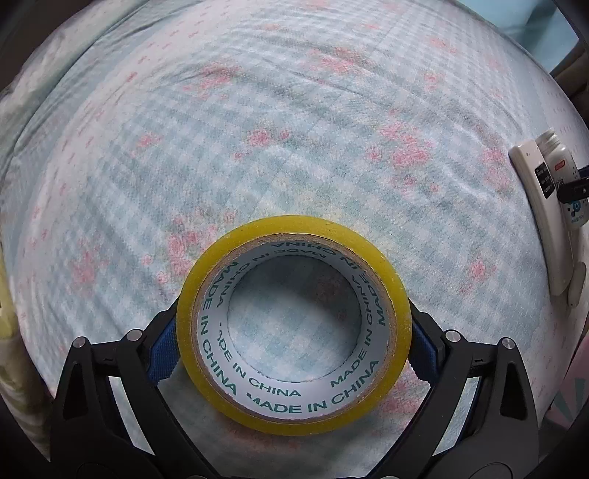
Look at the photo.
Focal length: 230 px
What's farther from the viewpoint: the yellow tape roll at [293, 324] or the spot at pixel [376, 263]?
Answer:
the yellow tape roll at [293, 324]
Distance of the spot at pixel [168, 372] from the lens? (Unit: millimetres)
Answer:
68 mm
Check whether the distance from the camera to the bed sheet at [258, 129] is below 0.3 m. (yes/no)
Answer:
yes
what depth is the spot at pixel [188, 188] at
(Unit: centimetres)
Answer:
14 cm
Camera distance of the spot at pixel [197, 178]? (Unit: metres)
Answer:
0.14 m
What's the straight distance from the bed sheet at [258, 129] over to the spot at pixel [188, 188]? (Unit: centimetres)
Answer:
6 cm
